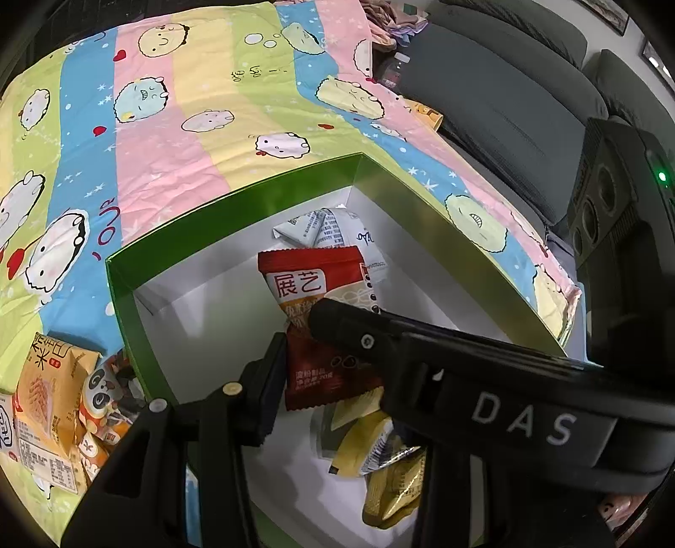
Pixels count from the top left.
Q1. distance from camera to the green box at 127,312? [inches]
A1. Around 3.9 in.

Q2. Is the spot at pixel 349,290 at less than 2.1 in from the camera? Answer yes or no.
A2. No

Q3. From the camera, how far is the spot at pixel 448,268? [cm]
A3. It's 18.6 cm away.

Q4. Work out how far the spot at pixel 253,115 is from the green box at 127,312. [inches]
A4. Somewhere around 13.9 in.

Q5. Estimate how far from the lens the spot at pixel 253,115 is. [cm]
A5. 32.9 cm.

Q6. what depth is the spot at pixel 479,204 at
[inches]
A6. Its depth is about 14.7 in.

